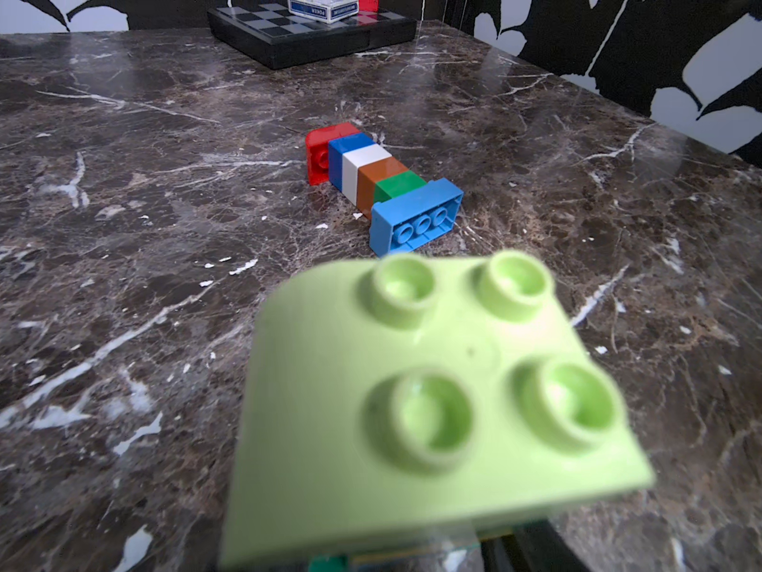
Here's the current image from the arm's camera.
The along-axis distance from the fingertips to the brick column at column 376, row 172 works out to 0.163 m.
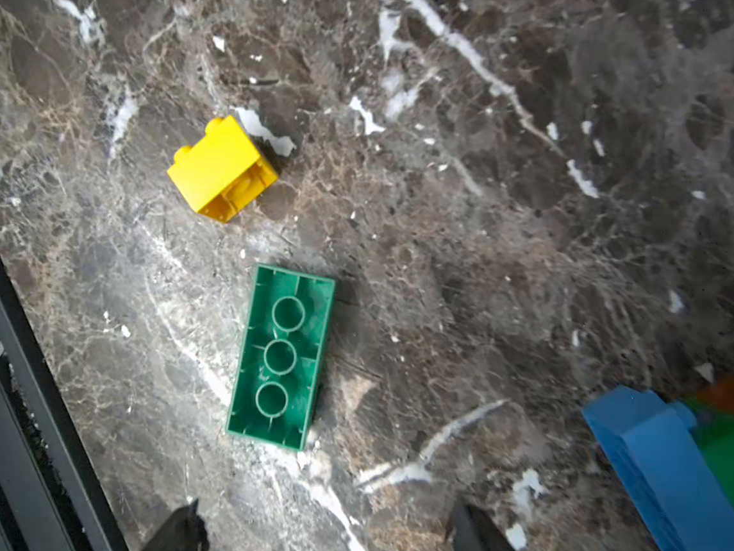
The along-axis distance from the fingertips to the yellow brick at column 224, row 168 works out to 0.097 m.
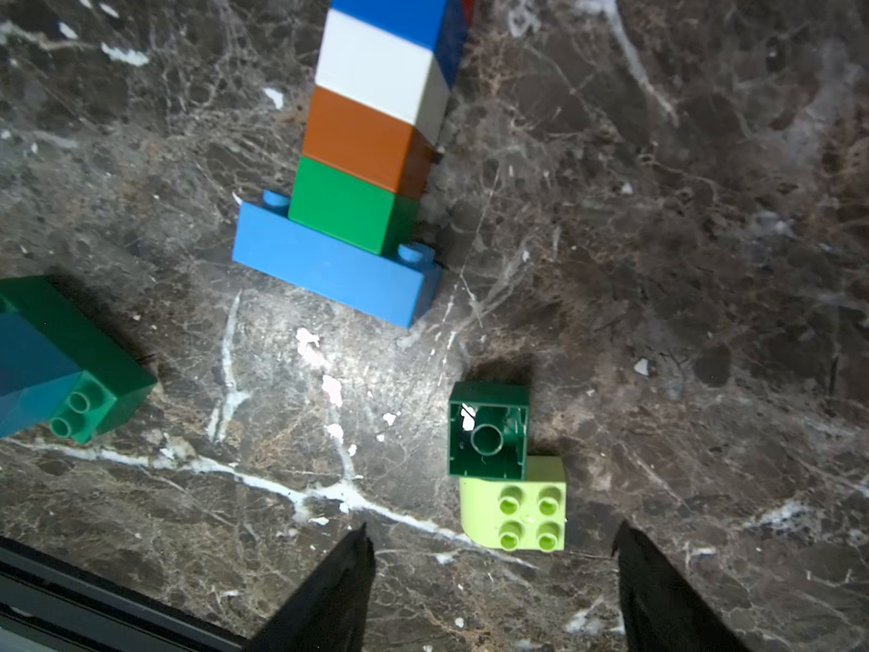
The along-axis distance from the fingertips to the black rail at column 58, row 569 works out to 0.064 m.
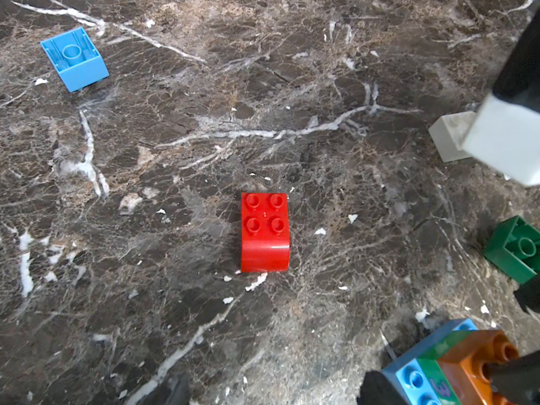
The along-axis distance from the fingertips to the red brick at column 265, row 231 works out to 0.113 m.
